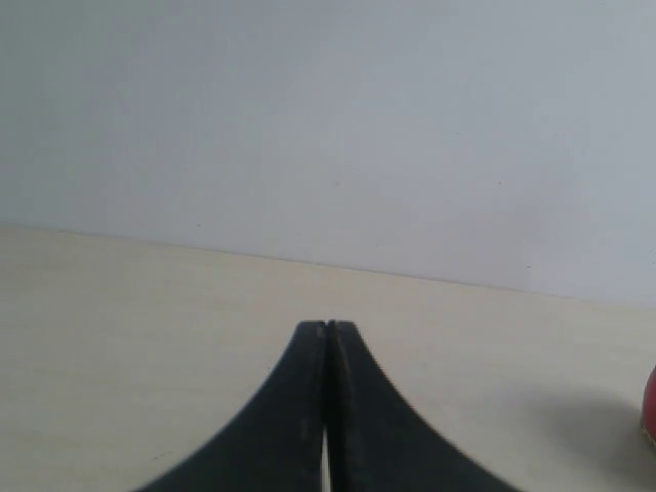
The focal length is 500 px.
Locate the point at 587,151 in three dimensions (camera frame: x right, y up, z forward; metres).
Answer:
(0.358, 0.098, 0.696)

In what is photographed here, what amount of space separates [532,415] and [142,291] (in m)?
0.42

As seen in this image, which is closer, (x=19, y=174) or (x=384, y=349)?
(x=384, y=349)

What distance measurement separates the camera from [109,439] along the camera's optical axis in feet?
1.20

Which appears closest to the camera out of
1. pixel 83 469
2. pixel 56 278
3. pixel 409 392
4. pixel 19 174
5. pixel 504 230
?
pixel 83 469

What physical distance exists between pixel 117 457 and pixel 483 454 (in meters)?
0.29

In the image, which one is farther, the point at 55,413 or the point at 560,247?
the point at 560,247

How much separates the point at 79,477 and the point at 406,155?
49.7cm

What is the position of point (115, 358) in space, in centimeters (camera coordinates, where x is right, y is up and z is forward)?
(-18.5, -11.9, 44.7)

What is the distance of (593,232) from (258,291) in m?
0.50

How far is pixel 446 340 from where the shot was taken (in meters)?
0.60

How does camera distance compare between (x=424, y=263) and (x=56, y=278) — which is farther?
(x=424, y=263)

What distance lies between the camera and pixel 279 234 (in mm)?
690

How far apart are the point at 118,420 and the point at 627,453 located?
1.473ft

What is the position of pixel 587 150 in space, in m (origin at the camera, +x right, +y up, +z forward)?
(0.357, 0.100, 0.696)

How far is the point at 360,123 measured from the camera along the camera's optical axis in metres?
0.64

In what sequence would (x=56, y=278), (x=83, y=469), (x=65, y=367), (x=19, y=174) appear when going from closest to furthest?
1. (x=83, y=469)
2. (x=65, y=367)
3. (x=56, y=278)
4. (x=19, y=174)

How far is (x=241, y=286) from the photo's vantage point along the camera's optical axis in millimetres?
614

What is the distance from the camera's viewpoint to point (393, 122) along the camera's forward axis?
644 millimetres

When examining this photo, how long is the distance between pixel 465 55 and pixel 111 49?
414 mm

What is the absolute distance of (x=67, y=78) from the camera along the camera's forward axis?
57.5cm

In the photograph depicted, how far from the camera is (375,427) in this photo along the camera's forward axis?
0.07 meters

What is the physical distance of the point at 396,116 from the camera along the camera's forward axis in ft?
2.10
